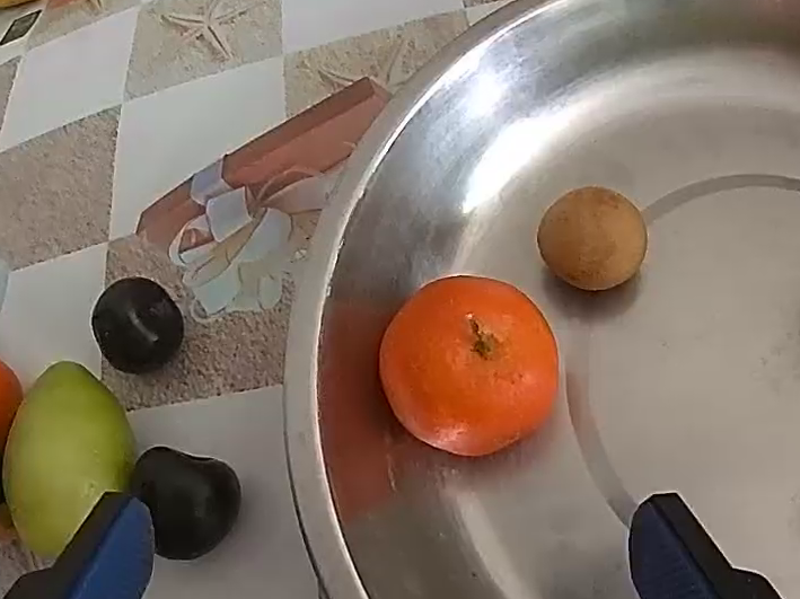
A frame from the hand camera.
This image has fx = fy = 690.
Kindly provide the distance between the dark fruit at (x=192, y=495) and the small brown fruit at (x=592, y=236). Tell me briefly. Answer: Somewhere around 0.113 m.
Find the true width of the small brown fruit at (x=592, y=236). Answer in a sentence. Answer: I'd estimate 0.026 m.
So how far away from us is the small brown fruit at (x=592, y=236) in this picture? Answer in a sentence. Answer: I'd say 0.158 m.
